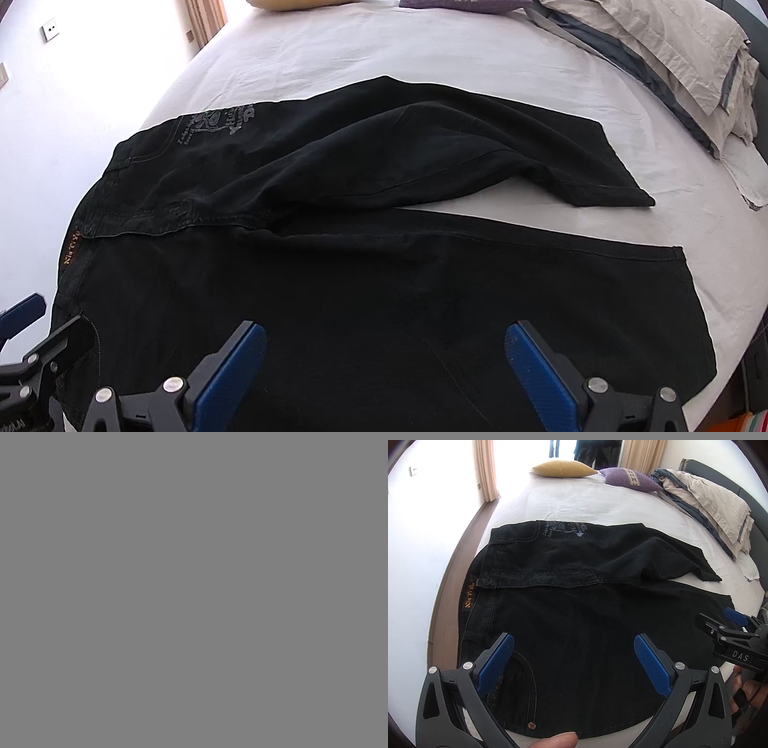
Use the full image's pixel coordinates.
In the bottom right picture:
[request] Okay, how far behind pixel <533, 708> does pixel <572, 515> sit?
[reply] 39.1 cm
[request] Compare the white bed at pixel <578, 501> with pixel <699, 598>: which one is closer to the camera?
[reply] pixel <699, 598>
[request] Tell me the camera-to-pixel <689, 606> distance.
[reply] 29.0 cm
